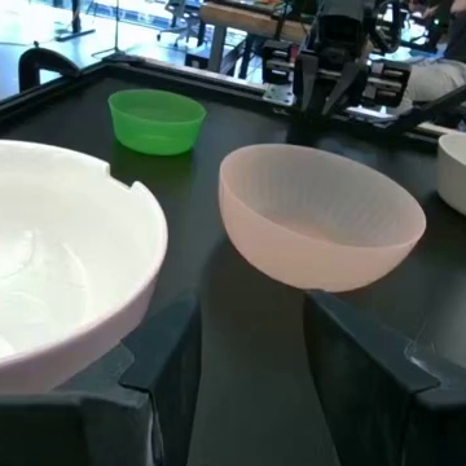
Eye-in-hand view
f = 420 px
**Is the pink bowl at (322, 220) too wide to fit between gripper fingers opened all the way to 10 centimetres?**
yes

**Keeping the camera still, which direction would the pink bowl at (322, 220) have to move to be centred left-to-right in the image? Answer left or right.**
left

